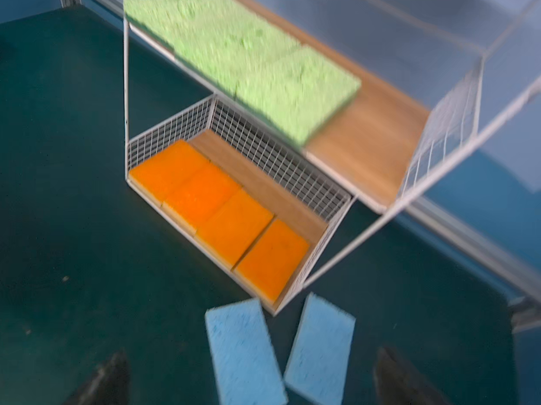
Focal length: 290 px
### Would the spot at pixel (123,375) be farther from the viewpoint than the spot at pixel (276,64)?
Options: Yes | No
No

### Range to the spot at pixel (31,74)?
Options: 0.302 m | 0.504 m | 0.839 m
0.504 m

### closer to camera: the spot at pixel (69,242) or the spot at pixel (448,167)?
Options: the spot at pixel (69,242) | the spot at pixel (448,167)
the spot at pixel (448,167)

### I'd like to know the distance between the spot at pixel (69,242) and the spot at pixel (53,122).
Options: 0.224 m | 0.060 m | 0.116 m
0.224 m

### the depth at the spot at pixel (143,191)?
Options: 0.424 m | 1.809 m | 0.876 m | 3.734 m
0.424 m

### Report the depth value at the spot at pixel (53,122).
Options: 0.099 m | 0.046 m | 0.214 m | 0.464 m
0.464 m

